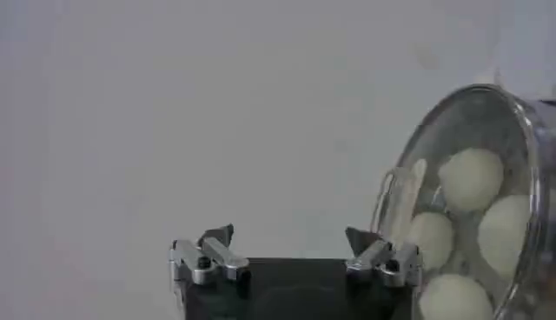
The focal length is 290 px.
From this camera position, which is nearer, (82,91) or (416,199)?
(416,199)

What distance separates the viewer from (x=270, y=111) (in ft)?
2.14

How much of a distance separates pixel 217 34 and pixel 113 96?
28.2 cm

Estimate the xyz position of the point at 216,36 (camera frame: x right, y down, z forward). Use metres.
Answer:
(-0.138, -0.290, 0.666)

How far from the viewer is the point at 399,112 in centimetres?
63.9

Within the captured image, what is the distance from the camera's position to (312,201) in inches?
25.05

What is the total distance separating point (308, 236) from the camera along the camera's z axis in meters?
0.63

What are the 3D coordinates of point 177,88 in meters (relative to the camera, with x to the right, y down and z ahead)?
(-0.228, -0.167, 0.663)

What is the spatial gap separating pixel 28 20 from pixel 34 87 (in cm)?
15.6

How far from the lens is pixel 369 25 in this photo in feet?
2.14

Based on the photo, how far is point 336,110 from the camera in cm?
64.6

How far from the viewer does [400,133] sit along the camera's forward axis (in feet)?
2.09

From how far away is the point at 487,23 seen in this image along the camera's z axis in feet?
2.11

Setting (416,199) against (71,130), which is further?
(71,130)

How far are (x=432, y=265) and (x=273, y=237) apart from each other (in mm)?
336

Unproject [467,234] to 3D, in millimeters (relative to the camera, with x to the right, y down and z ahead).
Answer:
(236, 91, 350)

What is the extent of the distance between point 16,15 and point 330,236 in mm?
881

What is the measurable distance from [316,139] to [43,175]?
63.7cm

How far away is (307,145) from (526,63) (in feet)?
1.56

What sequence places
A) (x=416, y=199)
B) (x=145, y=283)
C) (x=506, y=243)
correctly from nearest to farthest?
(x=506, y=243), (x=416, y=199), (x=145, y=283)

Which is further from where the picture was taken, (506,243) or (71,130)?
(71,130)

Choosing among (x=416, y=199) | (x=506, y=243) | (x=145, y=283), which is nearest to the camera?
(x=506, y=243)

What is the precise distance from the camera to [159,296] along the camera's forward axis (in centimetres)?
63.5
